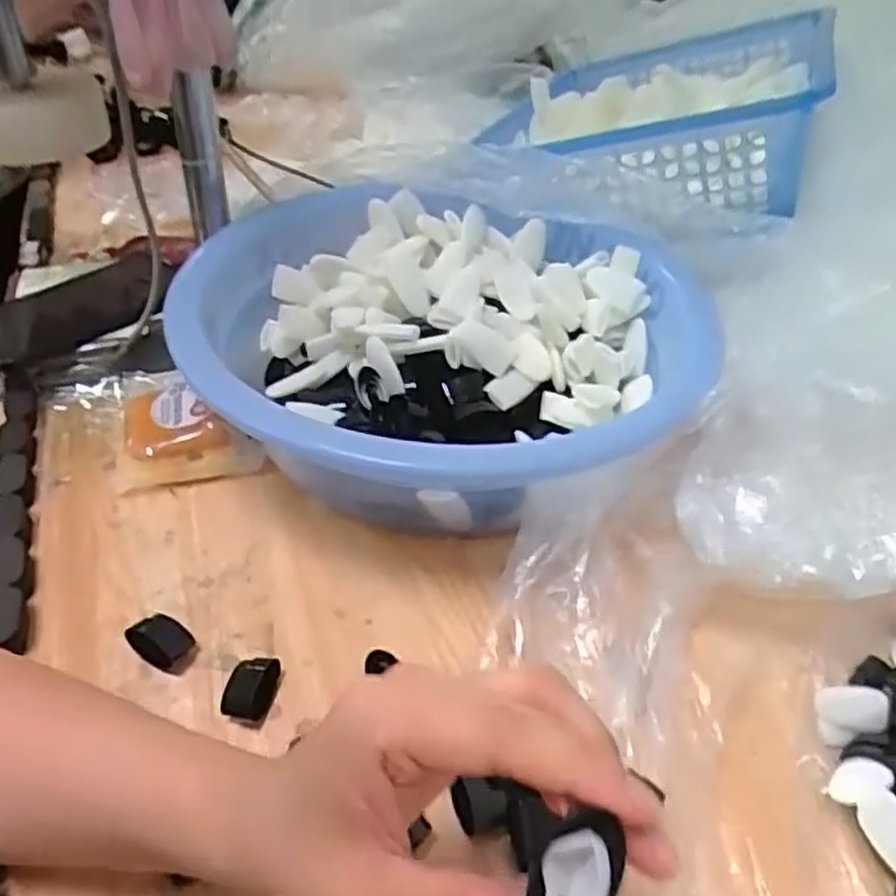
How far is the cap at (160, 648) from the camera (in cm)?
39.4
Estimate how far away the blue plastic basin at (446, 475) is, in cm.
50.1
